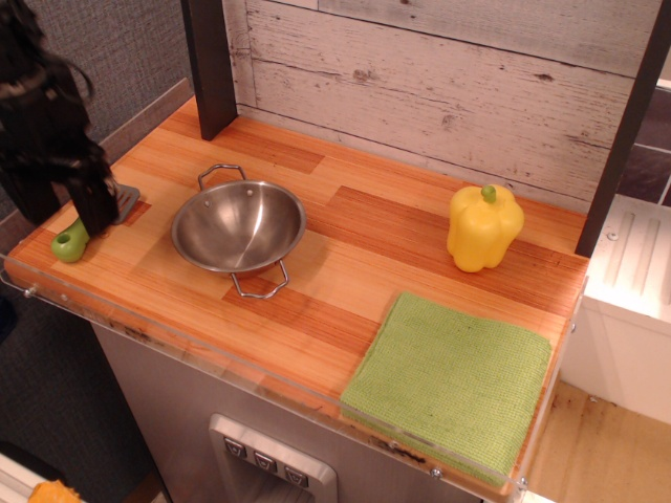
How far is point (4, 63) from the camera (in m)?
0.372
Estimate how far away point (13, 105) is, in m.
0.385
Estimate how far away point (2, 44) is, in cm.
36.6
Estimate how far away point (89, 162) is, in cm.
41.2
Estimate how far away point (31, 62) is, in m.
0.395
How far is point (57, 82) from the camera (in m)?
0.404
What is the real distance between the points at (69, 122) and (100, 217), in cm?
6.5
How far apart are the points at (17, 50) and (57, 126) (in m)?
0.054
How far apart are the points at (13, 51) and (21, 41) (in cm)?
1.3
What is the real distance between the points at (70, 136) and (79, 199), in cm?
4.3
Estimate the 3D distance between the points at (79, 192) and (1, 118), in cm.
6.4
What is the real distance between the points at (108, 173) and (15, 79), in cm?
7.6
